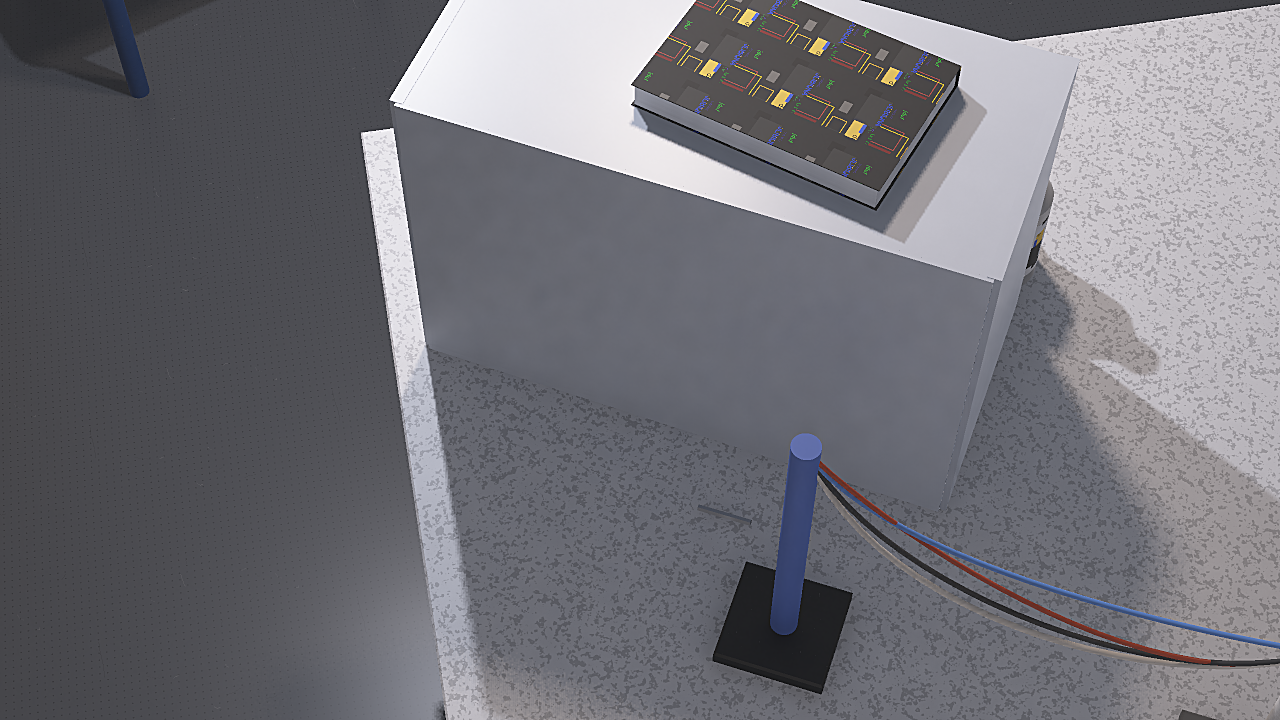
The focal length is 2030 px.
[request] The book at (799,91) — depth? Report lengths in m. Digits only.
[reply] 1.54
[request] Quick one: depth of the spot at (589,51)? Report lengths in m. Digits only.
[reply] 1.60
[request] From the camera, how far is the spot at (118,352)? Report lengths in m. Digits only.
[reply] 2.65
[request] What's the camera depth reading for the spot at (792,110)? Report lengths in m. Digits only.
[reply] 1.53
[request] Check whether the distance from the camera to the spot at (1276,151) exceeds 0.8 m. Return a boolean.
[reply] True
